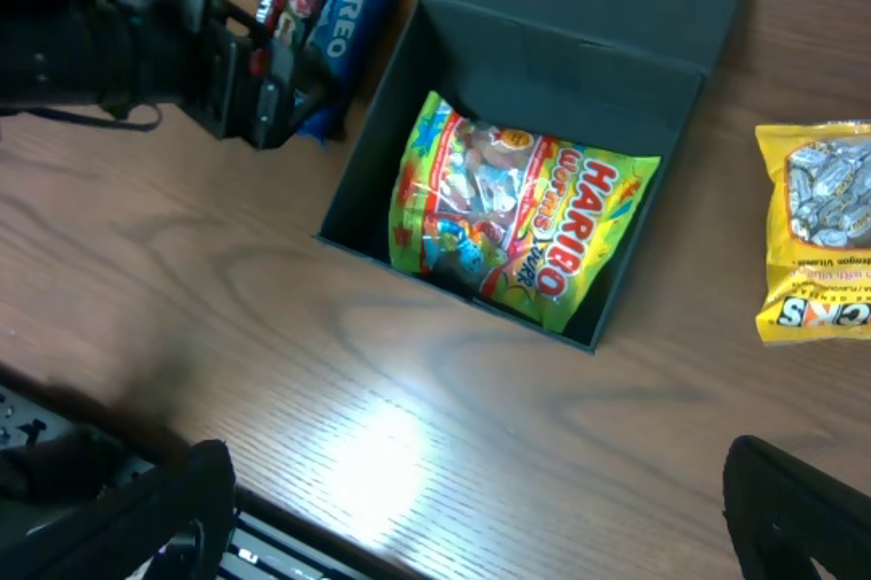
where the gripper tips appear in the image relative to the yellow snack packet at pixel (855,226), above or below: below
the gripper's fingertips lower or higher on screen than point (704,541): higher
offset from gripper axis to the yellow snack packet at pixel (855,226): right by 23 centimeters; down by 3 centimeters
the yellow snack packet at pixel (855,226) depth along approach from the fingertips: 23 centimeters
